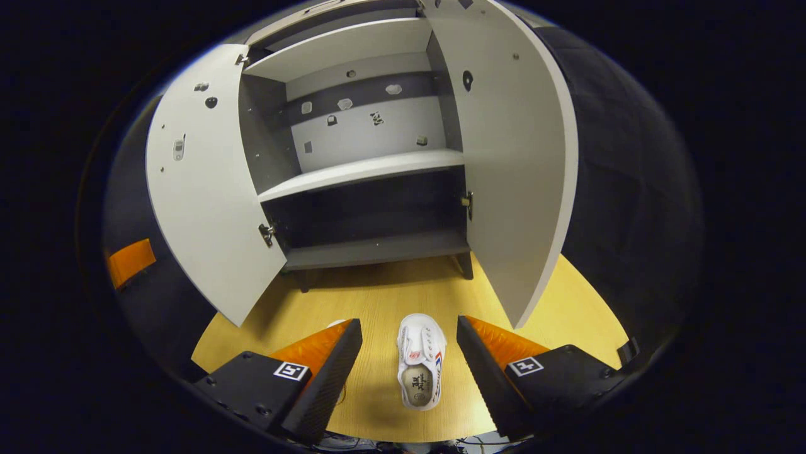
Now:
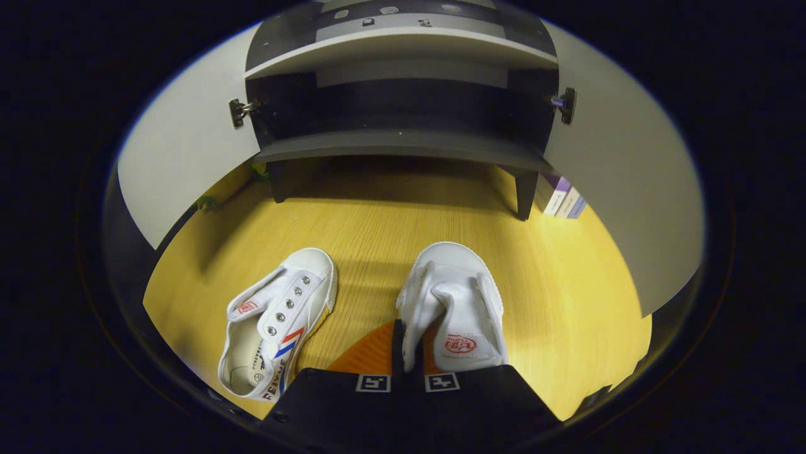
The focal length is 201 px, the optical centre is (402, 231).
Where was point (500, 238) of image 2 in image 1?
[454, 296]
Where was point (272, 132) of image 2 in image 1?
[288, 242]
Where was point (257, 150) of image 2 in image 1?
[285, 261]
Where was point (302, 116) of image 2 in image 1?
[304, 225]
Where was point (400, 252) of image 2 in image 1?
[392, 316]
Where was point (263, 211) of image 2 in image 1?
[294, 299]
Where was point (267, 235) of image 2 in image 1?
[304, 315]
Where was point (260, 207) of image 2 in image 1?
[290, 296]
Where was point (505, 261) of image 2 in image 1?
[457, 310]
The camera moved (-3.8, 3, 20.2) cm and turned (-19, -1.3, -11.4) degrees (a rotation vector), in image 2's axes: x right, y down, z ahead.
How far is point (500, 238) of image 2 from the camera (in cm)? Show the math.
Same point in image 1: (454, 296)
Lens distortion: too large to triangulate
Depth by eye ≈ 28.5 cm
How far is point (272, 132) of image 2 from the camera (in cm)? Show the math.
Same point in image 1: (288, 242)
Lens distortion: too large to triangulate
Depth by eye ≈ 29.1 cm
